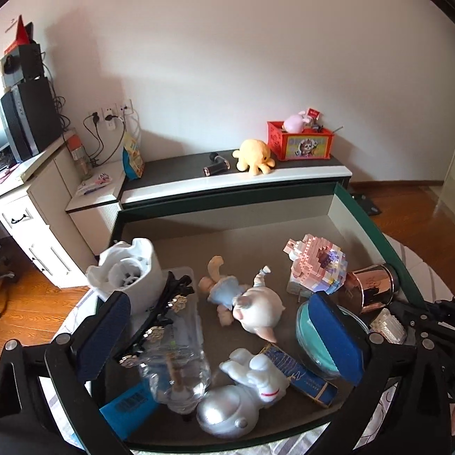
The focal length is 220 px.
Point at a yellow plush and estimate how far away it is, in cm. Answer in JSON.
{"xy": [253, 155], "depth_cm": 94.1}
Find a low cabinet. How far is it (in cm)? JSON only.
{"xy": [239, 182], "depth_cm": 92.6}
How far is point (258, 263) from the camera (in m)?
0.234
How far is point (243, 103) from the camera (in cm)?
101.6
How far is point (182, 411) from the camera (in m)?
0.112
